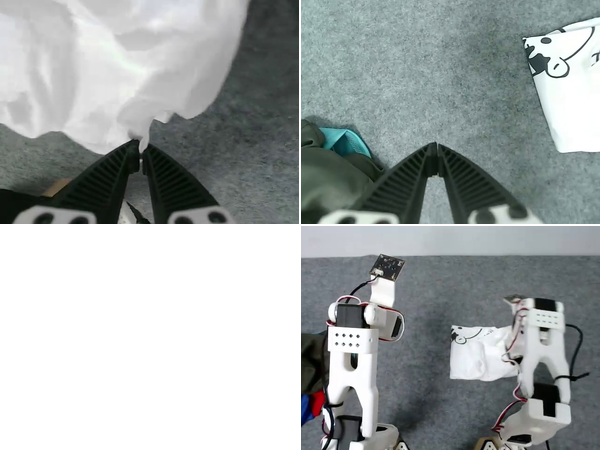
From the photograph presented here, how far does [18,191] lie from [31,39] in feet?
0.744

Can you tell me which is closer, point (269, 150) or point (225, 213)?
point (225, 213)

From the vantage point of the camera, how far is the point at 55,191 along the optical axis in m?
0.271

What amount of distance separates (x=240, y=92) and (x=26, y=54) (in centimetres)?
15.9

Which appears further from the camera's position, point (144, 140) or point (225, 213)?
point (144, 140)

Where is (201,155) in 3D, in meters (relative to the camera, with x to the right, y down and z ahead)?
(0.053, 0.045, 0.210)

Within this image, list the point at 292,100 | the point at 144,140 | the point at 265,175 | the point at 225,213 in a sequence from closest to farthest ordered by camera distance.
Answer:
the point at 225,213
the point at 144,140
the point at 292,100
the point at 265,175

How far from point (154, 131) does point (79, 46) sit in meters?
0.100

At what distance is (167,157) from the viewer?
113 millimetres

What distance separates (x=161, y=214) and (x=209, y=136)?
129 millimetres

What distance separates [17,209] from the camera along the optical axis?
269mm

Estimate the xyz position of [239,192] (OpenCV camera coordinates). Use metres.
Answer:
(0.101, 0.091, 0.236)

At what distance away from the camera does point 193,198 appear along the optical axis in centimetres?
8.5

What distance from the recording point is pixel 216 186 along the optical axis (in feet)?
0.769

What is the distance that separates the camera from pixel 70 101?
15.3 centimetres

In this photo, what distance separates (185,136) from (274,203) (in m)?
0.143

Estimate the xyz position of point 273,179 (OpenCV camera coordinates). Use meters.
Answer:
(0.130, 0.072, 0.220)

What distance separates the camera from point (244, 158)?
20.7 cm

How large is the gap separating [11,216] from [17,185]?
0.121 ft

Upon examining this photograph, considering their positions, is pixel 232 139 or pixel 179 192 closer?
pixel 179 192

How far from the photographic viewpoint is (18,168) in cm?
25.1

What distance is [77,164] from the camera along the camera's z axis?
0.779 feet

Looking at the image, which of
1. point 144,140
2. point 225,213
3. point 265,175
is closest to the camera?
point 225,213
